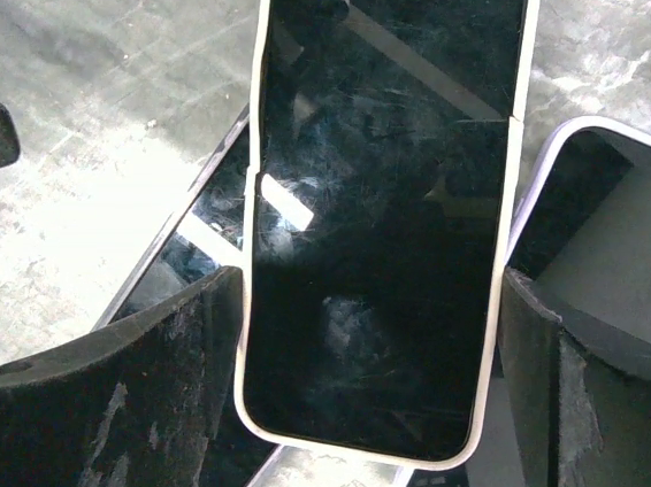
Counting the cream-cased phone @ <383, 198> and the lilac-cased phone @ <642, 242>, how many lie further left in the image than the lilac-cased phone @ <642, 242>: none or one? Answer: one
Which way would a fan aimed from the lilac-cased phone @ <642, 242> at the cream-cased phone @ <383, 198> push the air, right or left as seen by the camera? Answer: left
